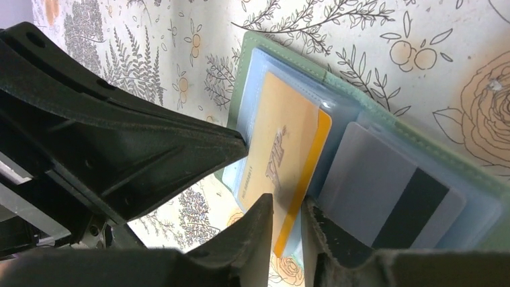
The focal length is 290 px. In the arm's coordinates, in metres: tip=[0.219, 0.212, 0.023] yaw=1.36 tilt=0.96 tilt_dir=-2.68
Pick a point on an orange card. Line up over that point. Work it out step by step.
Orange card: pixel (282, 148)
Spot straight below the gripper: (286, 200)
Error right in the picture: about -0.002 m
Error up in the picture: about 0.026 m
Picture right, in the arm's axes = (cos(yaw), sin(yaw)) = (cos(1.36), sin(1.36)) = (0.209, 0.978)
Picture up, in the arm's axes = (-sin(yaw), cos(yaw)) = (-0.978, 0.209)
Move = error right * picture right + error up * picture up = -0.002 * (0.209, 0.978) + 0.026 * (-0.978, 0.209) = (-0.026, 0.003) m
Goal = tip + move = (0.219, 0.212) + (-0.026, 0.003) = (0.193, 0.215) m
Distance to move = sqrt((-0.026)^2 + 0.003^2) = 0.026 m
Lined up before the move (within 0.02 m)? 0.026 >= 0.02, so no
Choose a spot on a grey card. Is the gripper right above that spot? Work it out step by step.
Grey card: pixel (376, 181)
Spot straight below the gripper: (286, 200)
Error right in the picture: about 0.047 m
Error up in the picture: about 0.016 m
Picture right, in the arm's axes = (cos(yaw), sin(yaw)) = (cos(1.36), sin(1.36)) = (0.209, 0.978)
Picture up, in the arm's axes = (-sin(yaw), cos(yaw)) = (-0.978, 0.209)
Move = error right * picture right + error up * picture up = 0.047 * (0.209, 0.978) + 0.016 * (-0.978, 0.209) = (-0.006, 0.049) m
Goal = tip + move = (0.219, 0.212) + (-0.006, 0.049) = (0.213, 0.261) m
Distance to move = sqrt((-0.006)^2 + 0.049^2) = 0.049 m
Lined up (within 0.02 m)? 0.049 >= 0.02, so no
